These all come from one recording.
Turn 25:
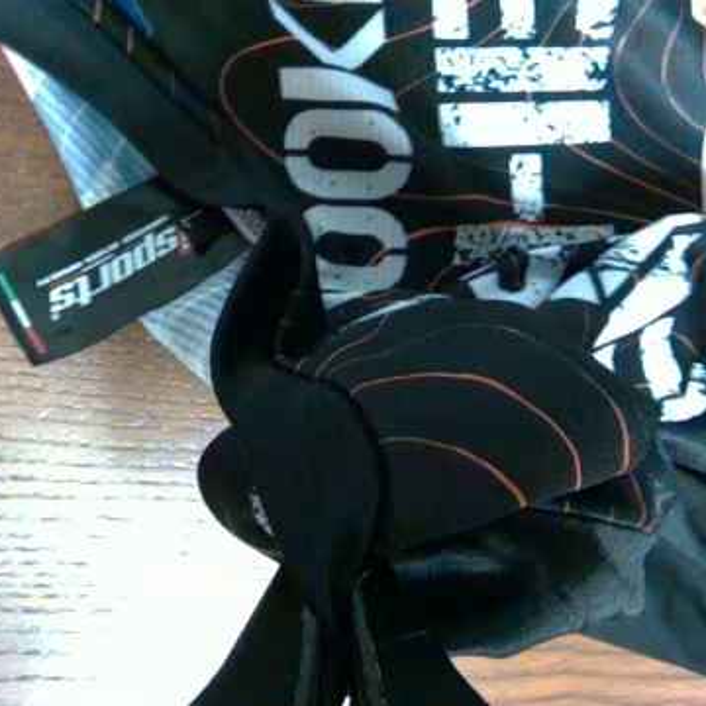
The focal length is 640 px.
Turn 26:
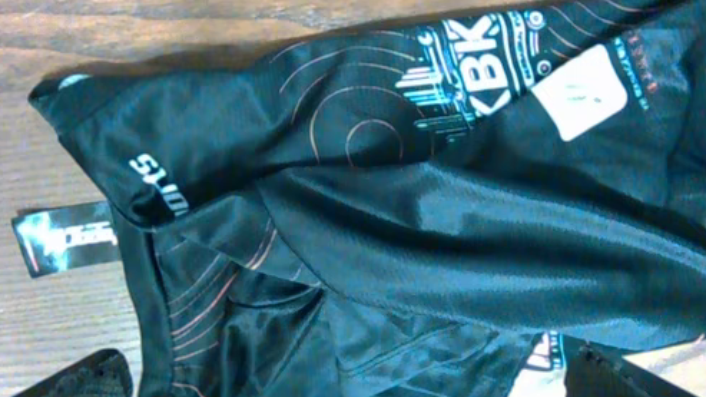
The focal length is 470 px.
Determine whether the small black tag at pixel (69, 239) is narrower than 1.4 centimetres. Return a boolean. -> false
